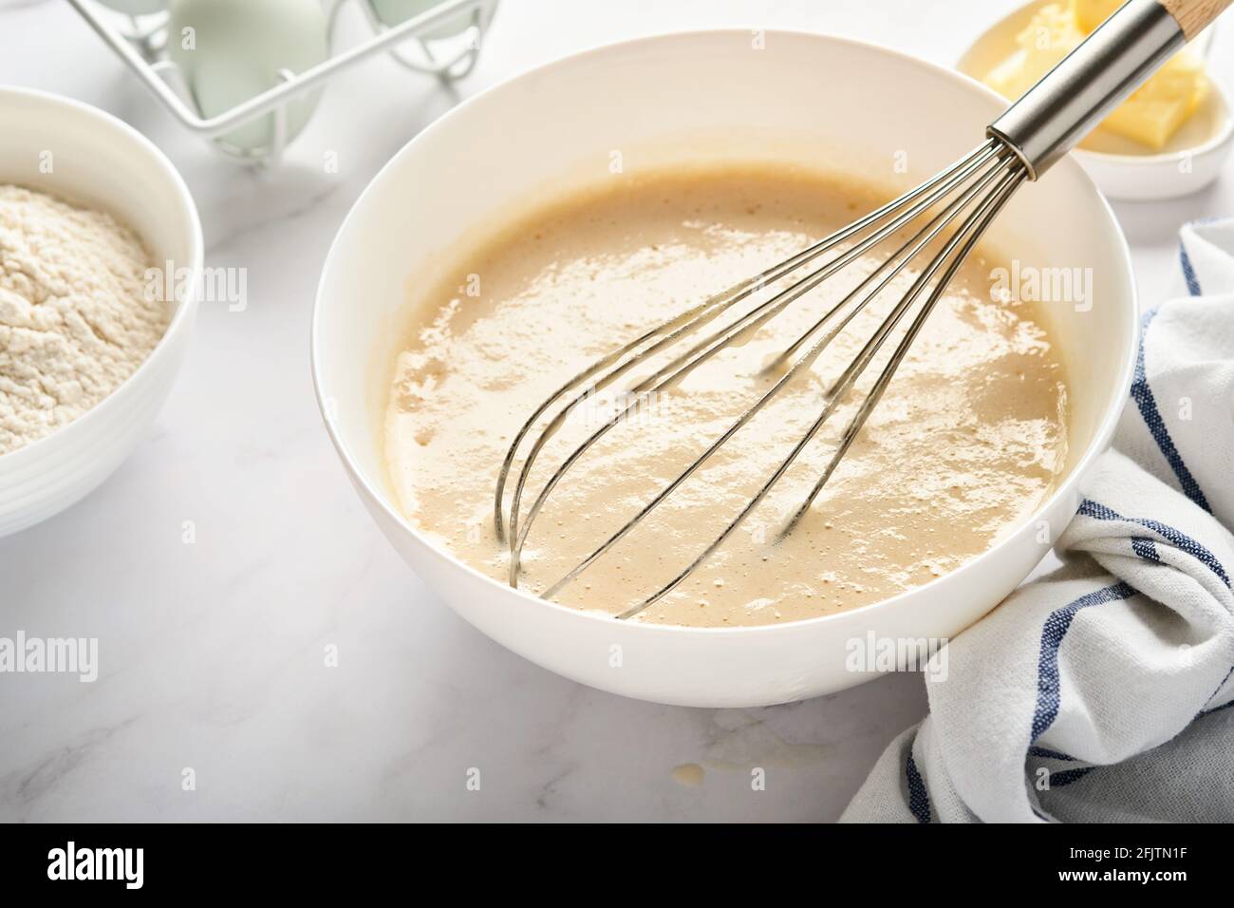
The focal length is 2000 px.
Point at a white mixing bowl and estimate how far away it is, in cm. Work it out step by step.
Position in the image: (670, 130)
Edges: (319, 296), (1133, 321)
Size in the image = √((1133 − 319)² + (321 − 296)²) = 814 px
Physical size ≈ 24.9 cm
Depth = focal length × physical size / size in the image = 2000 × 24.9 / 814 = 61.2 cm
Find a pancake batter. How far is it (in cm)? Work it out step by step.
Position in the image: (646, 275)
Edges: (395, 374), (1061, 448)
Size in the image = √((1061 − 395)² + (448 − 374)²) = 670 px
Physical size ≈ 19.6 cm
Depth = focal length × physical size / size in the image = 2000 × 19.6 / 670 = 58.5 cm
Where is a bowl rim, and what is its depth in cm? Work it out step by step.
Position in the image: (784, 627)
Edges: (308, 336), (1130, 367)
Size in the image = √((1130 − 308)² + (367 − 336)²) = 823 px
Physical size ≈ 21.4 cm
Depth = focal length × physical size / size in the image = 2000 × 21.4 / 823 = 52.0 cm
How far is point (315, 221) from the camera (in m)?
0.693
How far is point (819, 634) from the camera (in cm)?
48.9
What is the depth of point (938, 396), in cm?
58.7
